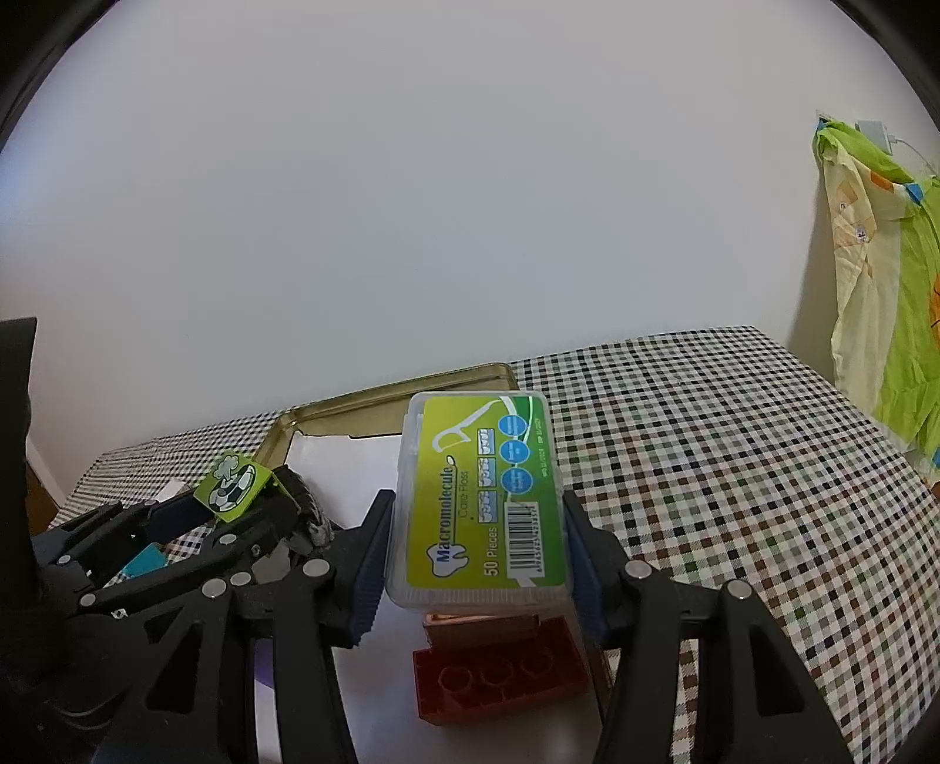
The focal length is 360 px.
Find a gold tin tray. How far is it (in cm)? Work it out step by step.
Position in the image: (373, 412)
Endpoints: (376, 387), (389, 434)
Apparent size = √((389 − 376)² + (434 − 387)²) = 49 px
Actual size ≈ 3.6 cm
Depth = focal length × actual size / apparent size = 360 × 3.6 / 49 = 26.4 cm
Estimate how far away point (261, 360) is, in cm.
35.0
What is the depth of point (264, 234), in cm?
27.5
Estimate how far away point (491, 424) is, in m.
0.10
